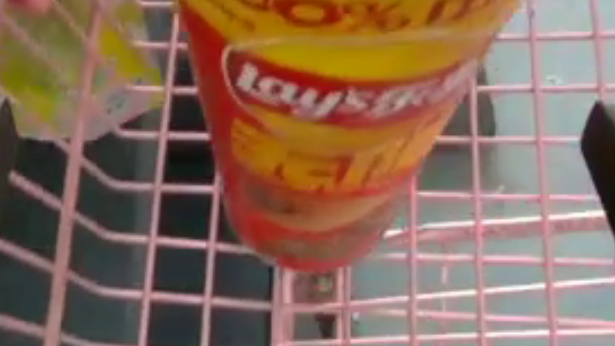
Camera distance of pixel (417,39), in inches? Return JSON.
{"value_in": 4.4}
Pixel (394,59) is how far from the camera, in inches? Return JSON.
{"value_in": 4.5}
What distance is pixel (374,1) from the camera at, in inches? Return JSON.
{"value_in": 3.9}
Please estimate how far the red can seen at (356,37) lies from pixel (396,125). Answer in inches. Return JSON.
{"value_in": 1.5}
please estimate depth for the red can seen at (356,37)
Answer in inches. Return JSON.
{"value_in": 4.2}
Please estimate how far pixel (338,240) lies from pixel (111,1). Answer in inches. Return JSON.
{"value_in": 6.9}
